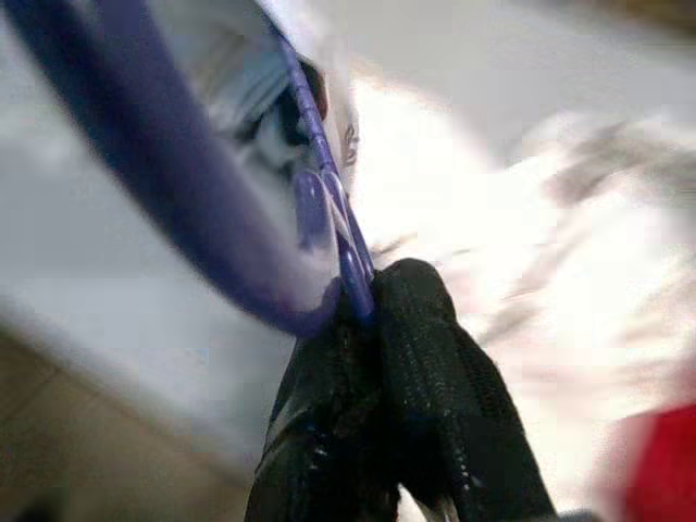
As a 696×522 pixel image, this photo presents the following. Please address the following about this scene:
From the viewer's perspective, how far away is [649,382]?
10.69 inches

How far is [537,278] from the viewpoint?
0.299 metres

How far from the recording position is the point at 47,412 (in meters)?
0.849

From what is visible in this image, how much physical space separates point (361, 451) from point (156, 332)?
0.174m

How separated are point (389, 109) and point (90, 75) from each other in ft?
0.772

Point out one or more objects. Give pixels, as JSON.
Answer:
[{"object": "blue plastic hanger", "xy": [218, 218]}]

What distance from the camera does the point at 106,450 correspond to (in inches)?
33.59

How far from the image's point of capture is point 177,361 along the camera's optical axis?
20.4 cm

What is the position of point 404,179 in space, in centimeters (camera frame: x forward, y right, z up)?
(30.6, 3.9, 5.3)

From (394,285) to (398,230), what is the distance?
21.6cm

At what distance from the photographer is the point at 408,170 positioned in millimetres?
306

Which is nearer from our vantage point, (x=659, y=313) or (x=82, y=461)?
(x=659, y=313)

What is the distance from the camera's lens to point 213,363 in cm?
21.0

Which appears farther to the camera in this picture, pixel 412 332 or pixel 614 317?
pixel 614 317

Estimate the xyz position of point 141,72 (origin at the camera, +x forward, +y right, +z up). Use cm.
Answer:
(11.4, -5.4, 4.8)

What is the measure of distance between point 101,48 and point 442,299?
0.087m

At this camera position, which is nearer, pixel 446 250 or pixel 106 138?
pixel 106 138

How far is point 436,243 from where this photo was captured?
30.0cm
